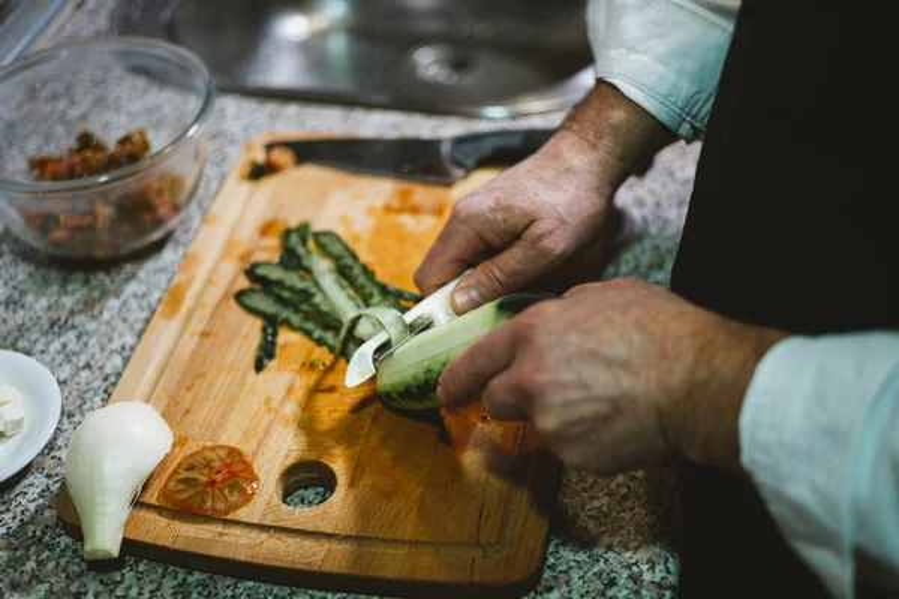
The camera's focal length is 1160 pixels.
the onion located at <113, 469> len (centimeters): 10.5
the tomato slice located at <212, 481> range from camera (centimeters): 77.2
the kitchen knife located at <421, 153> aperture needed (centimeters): 3.3
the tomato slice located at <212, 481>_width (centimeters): 6.3
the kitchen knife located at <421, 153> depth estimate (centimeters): 99.3
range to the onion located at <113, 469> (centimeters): 73.7
